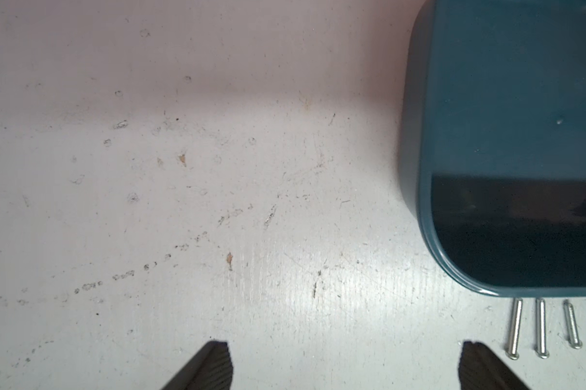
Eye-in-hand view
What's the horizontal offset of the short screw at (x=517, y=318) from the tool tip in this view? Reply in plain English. With respect to the gripper tips, the lateral displacement of the short screw at (x=517, y=318) is 0.129m to the right.
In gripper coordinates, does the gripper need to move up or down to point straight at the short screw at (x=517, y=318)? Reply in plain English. For pointing at the short screw at (x=517, y=318), the required vertical shift in the end effector's frame is down.
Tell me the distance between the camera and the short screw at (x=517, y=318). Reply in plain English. The estimated depth of the short screw at (x=517, y=318) from the camera is 0.238m.
